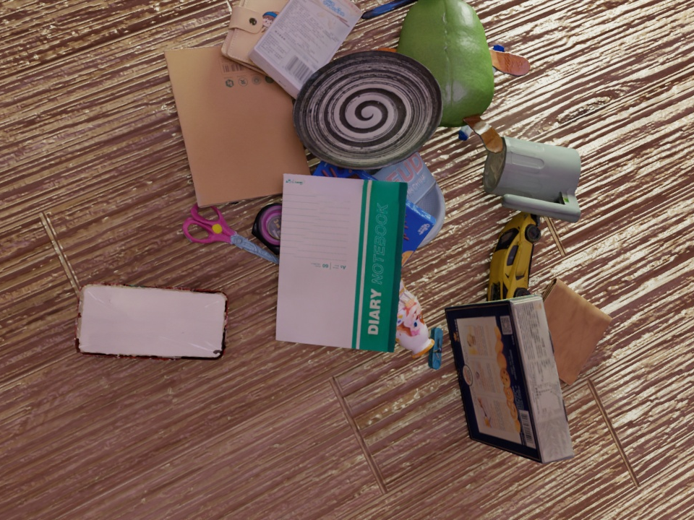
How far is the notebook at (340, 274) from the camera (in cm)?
80.2
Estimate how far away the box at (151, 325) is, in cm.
77.3
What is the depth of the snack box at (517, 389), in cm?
79.8
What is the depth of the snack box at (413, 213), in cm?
81.3
